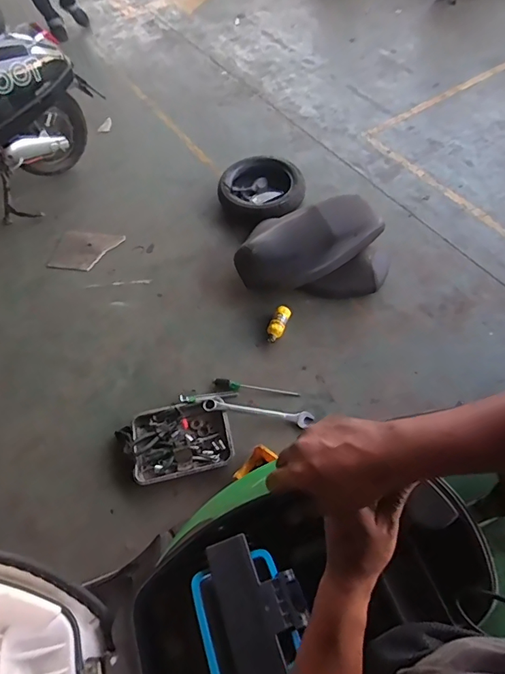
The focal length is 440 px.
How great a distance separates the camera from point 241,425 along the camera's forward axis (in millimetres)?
1578

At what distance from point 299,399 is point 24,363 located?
3.914ft

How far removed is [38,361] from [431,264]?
5.788ft

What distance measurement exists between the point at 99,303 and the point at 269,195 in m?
0.948

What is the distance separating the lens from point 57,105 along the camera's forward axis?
7.108ft

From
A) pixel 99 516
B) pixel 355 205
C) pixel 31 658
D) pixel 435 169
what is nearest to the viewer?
pixel 31 658

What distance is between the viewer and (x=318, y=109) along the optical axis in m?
2.613

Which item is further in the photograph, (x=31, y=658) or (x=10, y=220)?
(x=10, y=220)

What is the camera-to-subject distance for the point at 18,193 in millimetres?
2207

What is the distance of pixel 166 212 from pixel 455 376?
1509 mm

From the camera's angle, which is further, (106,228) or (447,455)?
(106,228)

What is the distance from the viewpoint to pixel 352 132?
8.018 ft

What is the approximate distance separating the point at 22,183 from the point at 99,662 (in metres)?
2.169

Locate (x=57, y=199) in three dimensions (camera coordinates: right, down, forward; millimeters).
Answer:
(-1061, -746, 2410)

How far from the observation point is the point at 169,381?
1.699m

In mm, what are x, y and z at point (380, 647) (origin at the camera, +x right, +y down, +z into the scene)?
(146, 354, 506)

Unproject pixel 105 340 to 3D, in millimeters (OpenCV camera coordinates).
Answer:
(-603, 15, 1821)

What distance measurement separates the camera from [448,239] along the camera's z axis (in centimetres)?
201.5

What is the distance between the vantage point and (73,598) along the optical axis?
74.2 cm

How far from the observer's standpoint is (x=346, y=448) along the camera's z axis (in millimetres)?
384

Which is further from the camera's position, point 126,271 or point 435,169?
point 435,169

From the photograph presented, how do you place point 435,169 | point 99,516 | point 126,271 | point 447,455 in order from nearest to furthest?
point 447,455, point 99,516, point 126,271, point 435,169

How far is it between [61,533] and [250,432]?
26.40 inches
